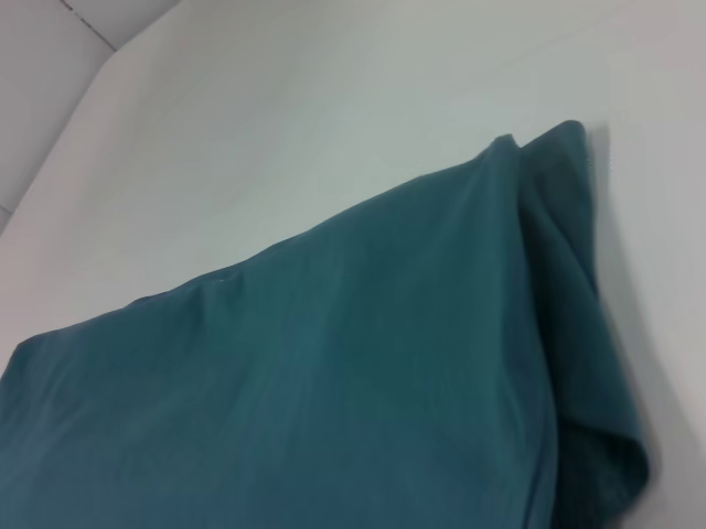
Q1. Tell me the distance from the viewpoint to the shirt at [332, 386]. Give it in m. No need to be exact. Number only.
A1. 0.32

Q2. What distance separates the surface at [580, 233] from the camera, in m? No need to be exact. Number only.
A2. 0.28

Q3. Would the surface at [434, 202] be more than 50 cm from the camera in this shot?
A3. Nope

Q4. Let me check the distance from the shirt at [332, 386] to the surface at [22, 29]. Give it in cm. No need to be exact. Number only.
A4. 102

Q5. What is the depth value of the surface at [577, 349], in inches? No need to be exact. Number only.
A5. 10

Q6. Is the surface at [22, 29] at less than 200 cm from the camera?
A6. Yep

